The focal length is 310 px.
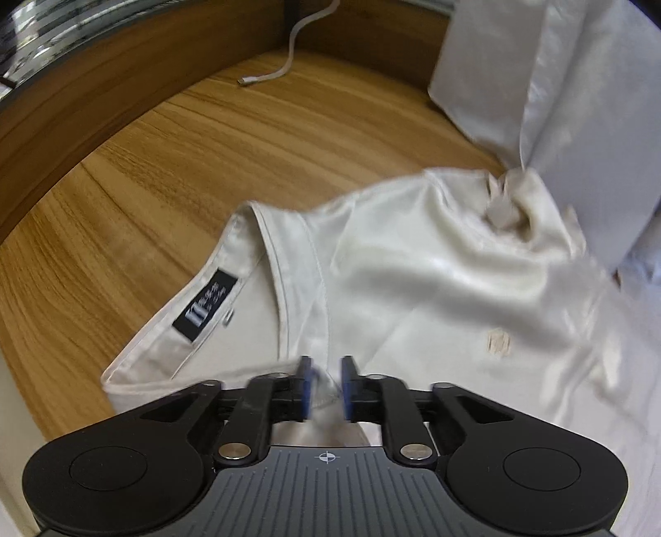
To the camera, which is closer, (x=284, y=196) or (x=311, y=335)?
(x=311, y=335)

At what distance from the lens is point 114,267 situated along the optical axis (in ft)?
0.684

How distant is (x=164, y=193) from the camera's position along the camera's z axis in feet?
0.810

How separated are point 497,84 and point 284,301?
0.348 meters

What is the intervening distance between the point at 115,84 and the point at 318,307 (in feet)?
1.118

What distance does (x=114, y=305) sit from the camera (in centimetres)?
19.4

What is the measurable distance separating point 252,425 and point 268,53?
21.41 inches

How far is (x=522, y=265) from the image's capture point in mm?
223

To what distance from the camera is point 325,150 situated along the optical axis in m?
0.289

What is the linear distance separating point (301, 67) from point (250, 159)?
23.3 cm

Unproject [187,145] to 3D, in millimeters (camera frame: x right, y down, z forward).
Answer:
(-144, -145, 280)

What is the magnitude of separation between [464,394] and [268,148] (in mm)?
279

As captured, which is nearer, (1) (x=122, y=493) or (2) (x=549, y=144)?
(1) (x=122, y=493)

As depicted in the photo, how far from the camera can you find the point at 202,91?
0.335m

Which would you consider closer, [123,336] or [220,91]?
[123,336]

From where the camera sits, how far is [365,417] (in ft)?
0.313

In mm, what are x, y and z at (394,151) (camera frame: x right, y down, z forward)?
(74, -138, 299)

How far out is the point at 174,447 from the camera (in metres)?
0.056

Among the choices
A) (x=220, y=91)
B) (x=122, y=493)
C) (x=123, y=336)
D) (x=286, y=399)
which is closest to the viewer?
(x=122, y=493)

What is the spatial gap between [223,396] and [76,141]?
34.9 cm

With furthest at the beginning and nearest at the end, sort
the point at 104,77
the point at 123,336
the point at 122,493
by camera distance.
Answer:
the point at 104,77, the point at 123,336, the point at 122,493

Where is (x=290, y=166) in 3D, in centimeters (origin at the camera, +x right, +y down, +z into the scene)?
(-3.1, -10.8, 27.2)

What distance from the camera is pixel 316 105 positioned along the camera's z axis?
1.076ft
